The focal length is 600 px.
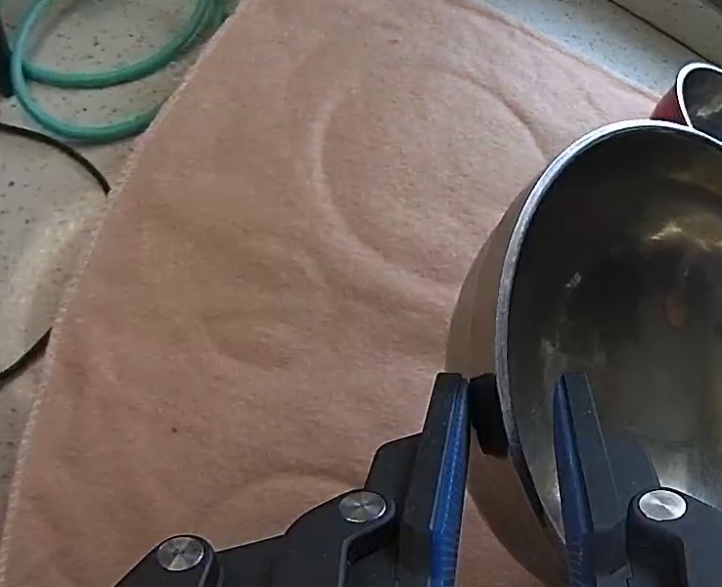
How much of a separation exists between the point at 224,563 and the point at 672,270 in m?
0.159

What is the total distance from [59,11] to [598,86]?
0.334 m

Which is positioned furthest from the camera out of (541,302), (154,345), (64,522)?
(154,345)

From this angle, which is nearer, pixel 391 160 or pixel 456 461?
pixel 456 461

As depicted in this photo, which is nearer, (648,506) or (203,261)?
(648,506)

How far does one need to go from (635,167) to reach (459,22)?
0.202 metres

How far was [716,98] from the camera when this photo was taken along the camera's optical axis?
311mm

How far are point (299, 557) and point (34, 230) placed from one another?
235 mm

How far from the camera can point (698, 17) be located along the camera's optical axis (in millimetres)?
416

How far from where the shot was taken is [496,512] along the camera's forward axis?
12.6cm

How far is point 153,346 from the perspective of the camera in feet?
0.715

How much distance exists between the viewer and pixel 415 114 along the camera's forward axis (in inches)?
11.28

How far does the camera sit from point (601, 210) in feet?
0.537

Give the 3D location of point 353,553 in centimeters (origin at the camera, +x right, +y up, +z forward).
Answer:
(-0.3, -3.5, 7.7)

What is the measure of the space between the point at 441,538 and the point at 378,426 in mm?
157

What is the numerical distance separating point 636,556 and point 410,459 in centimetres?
4.0

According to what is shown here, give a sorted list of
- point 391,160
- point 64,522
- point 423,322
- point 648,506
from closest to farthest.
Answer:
1. point 648,506
2. point 64,522
3. point 423,322
4. point 391,160

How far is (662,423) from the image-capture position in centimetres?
16.5

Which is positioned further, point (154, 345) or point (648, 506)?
point (154, 345)

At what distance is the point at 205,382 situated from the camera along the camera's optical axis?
22.1cm

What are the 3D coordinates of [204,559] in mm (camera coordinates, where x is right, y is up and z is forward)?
(-23, -36, 75)

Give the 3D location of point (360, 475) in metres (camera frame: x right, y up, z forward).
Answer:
(-0.002, -0.069, 0.223)

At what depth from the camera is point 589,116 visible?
1.065 feet
